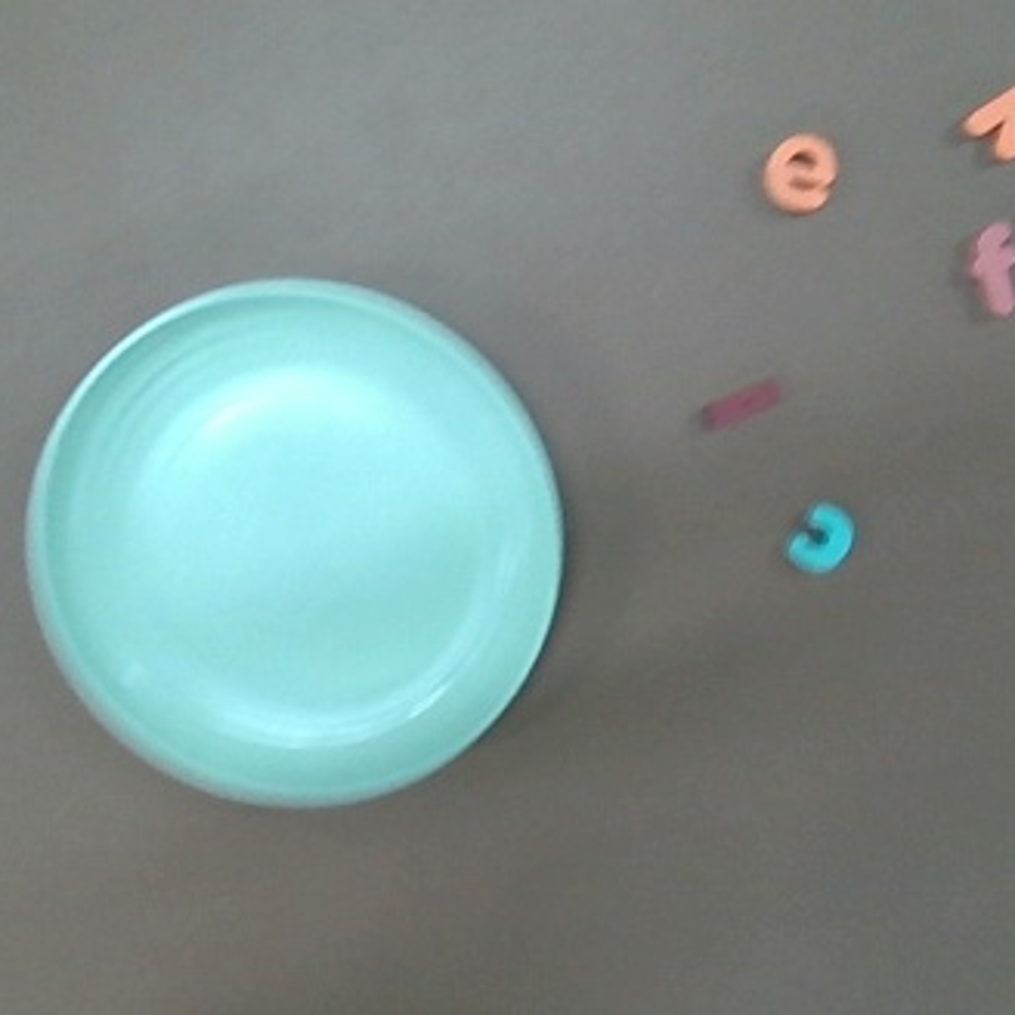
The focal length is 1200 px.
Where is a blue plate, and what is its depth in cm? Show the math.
Location: (298, 512)
Edge pixels: (56, 423), (533, 661)
Size in the image = √((533 − 56)² + (661 − 423)²) = 533 px
True size ≈ 19.7 cm
Distance = focal length × true size / size in the image = 1200 × 19.7 / 533 = 44.4 cm
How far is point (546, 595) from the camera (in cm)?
45.9
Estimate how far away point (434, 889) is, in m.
0.51
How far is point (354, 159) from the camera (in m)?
0.44
